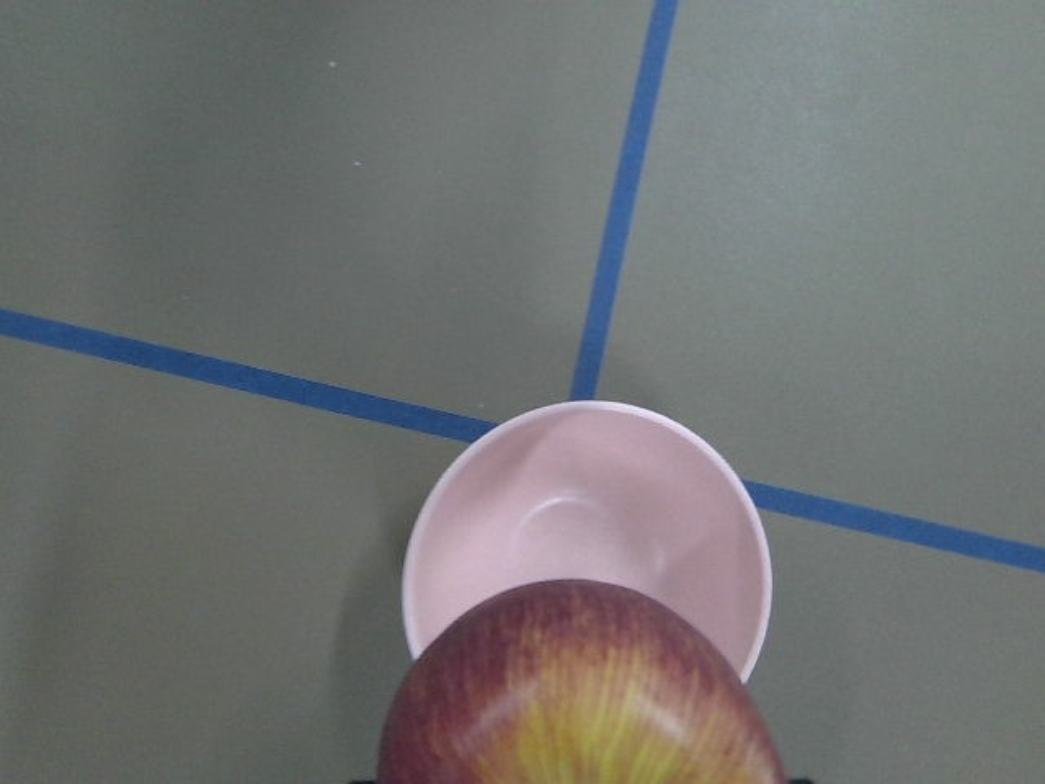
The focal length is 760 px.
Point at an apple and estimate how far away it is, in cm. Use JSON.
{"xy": [608, 717], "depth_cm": 14.6}
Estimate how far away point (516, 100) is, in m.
0.317
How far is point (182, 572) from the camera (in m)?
0.297
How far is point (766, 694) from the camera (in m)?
0.301
